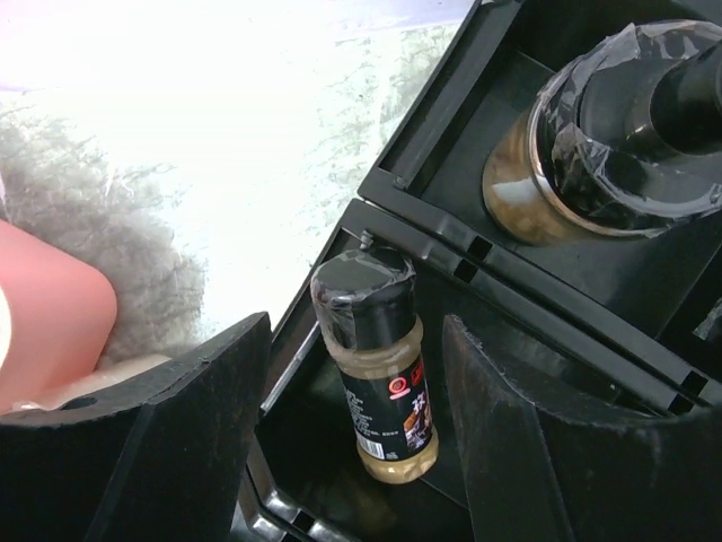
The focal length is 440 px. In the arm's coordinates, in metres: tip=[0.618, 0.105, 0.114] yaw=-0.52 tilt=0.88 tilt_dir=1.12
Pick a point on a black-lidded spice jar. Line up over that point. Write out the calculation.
Black-lidded spice jar: at (378, 373)
Spot straight below the gripper: (357, 319)
Error right in the picture ~ 0.006 m
Error up in the picture ~ -0.023 m
Picture right, in the arm's axes = (cos(yaw), sin(yaw)) = (cos(-0.52), sin(-0.52)) = (0.868, -0.497)
Picture up, in the arm's axes = (-sin(yaw), cos(yaw)) = (0.497, 0.868)
Move = error right * picture right + error up * picture up = 0.006 * (0.868, -0.497) + (-0.023) * (0.497, 0.868) = (-0.006, -0.023) m
Goal = tip + move = (0.618, 0.105) + (-0.006, -0.023) = (0.612, 0.082) m
Length of the move = sqrt((-0.006)**2 + (-0.023)**2) = 0.024 m
Lined up before the move (within 0.02 m)? 0.024 >= 0.02, so no
